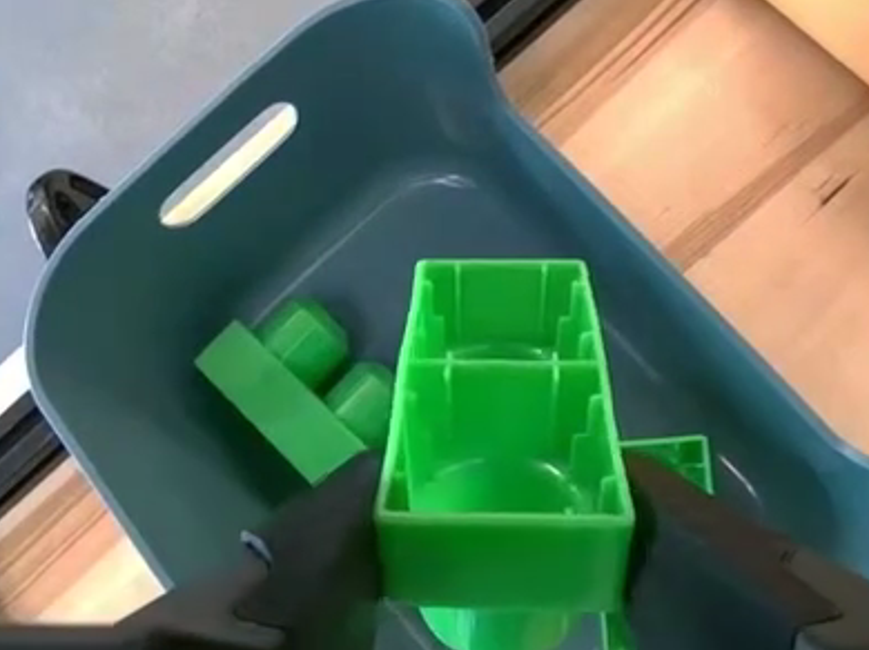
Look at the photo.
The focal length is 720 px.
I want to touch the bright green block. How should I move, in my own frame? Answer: Travel 1 mm left, 6 mm up and 1 mm back.
